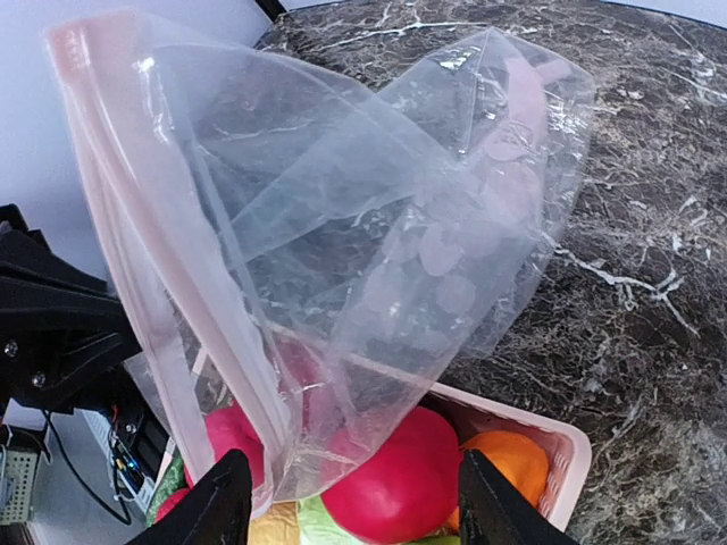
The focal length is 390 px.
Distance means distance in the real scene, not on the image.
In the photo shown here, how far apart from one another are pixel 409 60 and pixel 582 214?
11.59 inches

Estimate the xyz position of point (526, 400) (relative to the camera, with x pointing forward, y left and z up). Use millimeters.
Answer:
(261, -129, -95)

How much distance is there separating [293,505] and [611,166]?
38.5 centimetres

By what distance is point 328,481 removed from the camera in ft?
0.565

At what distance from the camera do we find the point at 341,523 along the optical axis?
0.174 meters

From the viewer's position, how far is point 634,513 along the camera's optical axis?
190mm

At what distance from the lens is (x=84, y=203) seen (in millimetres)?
538

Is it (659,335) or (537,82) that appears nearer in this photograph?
(659,335)

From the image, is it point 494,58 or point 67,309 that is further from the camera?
point 494,58

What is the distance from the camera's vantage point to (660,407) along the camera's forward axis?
210 mm

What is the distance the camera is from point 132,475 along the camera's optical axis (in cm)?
41.2

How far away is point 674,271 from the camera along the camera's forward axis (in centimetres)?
23.5

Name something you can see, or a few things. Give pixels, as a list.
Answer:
- orange ball [511, 468]

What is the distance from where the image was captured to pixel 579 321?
261 mm

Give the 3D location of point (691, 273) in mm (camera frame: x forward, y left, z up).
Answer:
(227, -267, 0)

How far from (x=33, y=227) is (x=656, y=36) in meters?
0.903

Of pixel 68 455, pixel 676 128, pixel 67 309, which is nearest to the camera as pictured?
pixel 67 309

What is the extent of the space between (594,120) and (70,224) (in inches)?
29.18
